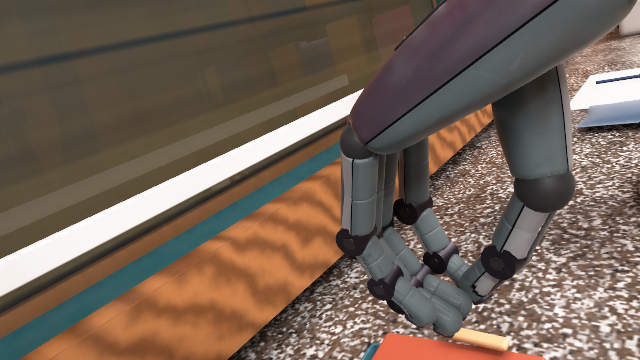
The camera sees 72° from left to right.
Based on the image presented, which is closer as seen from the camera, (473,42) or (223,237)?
(473,42)

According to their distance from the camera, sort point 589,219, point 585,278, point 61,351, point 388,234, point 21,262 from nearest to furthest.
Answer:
1. point 388,234
2. point 21,262
3. point 61,351
4. point 585,278
5. point 589,219

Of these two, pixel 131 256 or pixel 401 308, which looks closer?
pixel 401 308

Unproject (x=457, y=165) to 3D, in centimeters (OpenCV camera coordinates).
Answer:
(25.6, -2.7, 82.0)

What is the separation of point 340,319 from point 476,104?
0.38 m

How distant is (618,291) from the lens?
0.40m

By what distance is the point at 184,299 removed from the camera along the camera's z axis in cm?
38.2

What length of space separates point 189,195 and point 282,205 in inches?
5.06

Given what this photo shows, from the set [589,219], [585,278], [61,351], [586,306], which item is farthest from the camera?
[589,219]

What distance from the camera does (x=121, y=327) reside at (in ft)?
1.12

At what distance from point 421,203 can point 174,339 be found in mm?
258

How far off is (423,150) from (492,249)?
0.06 metres

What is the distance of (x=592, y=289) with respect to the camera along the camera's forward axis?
40.9cm

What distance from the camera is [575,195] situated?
23.07 inches

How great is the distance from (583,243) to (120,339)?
465mm

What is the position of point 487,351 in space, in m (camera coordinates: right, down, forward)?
(0.120, 0.123, 0.315)

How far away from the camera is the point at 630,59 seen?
1231mm

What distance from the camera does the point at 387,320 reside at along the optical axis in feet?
1.48

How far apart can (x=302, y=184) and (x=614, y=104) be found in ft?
2.15

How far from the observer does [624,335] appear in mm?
349

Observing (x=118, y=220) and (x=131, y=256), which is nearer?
(x=118, y=220)

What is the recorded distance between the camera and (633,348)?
0.34 m

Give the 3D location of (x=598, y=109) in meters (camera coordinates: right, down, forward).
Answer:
(0.525, -0.133, 0.831)
